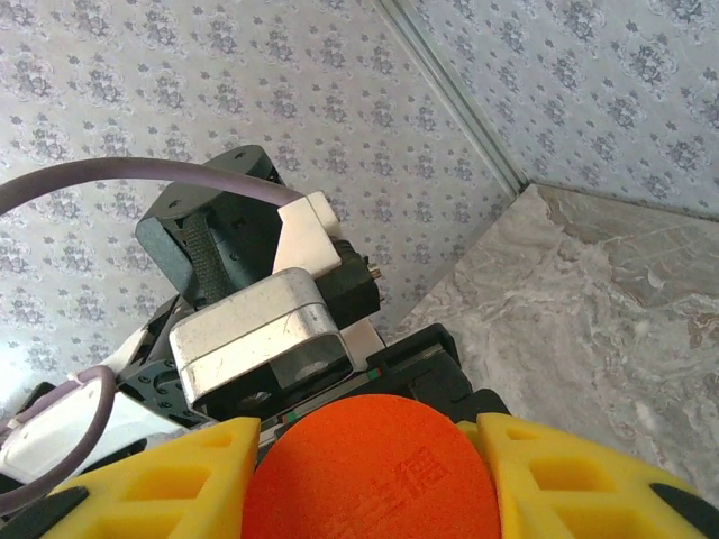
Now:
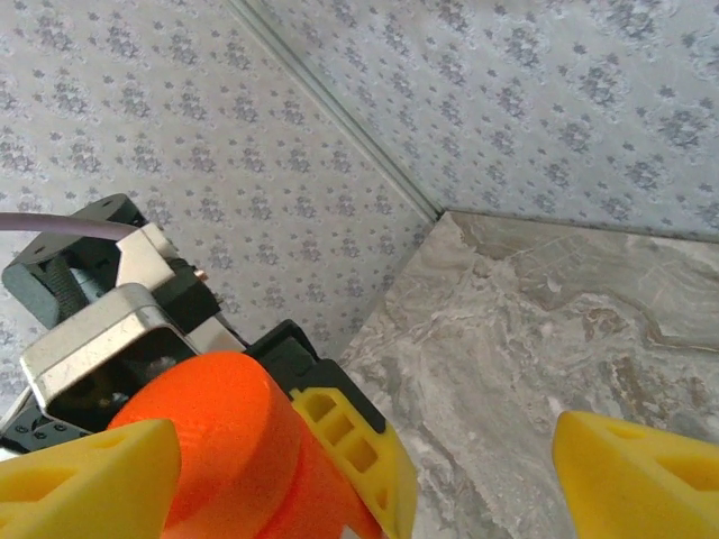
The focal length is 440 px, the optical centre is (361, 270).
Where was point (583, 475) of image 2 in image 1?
on the gripper
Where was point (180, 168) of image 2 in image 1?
[261, 112]
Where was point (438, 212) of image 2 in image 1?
[522, 184]
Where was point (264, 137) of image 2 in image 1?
[349, 85]
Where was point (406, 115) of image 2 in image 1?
[508, 72]
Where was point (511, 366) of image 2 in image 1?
[594, 361]
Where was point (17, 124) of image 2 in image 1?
[108, 52]
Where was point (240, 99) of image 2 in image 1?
[329, 41]
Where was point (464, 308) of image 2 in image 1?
[544, 291]
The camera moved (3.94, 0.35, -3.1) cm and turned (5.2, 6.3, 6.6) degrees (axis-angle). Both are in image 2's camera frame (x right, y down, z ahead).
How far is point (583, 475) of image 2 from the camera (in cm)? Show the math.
In image 1: it moves with the camera, so can't triangulate
Depth ≈ 8.3 cm
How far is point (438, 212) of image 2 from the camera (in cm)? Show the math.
In image 1: (522, 184)
Lens distortion: small
With the camera's turn undone = (522, 184) rotated by (-5.2, -6.3, -6.6) degrees = (459, 213)
Parallax in x = 459 - 438 = 21 px
Pixels from centre = 459 - 361 = 98 px
Depth = (focal length * move right - pixels from centre * move ahead) / parallax = (440 * 3.94 - 98 * (-3.1)) / 21 = (1733.6 - (-303.8)) / 21 = 2037.4 / 21 = 97.0 cm
